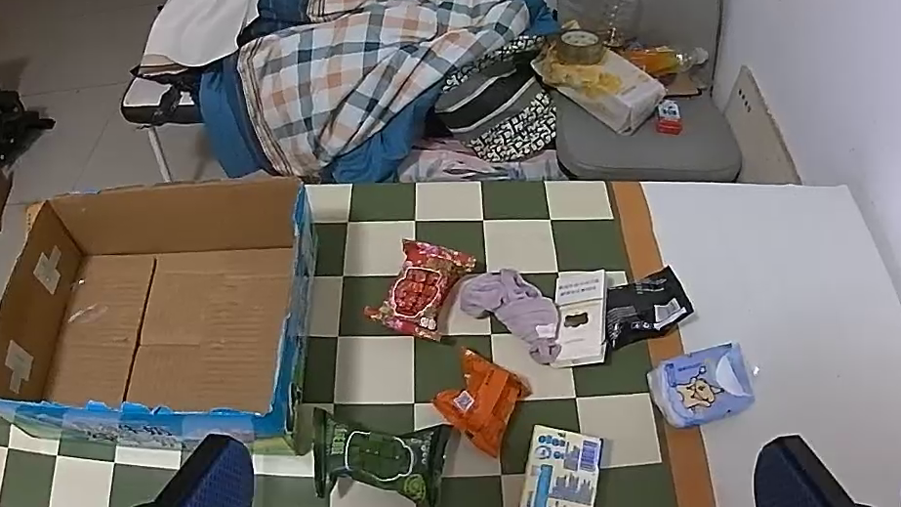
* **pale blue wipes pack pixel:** (702, 387)
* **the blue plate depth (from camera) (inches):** blue plate not found
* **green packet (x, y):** (381, 458)
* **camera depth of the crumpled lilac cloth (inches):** 24.2
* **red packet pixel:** (418, 288)
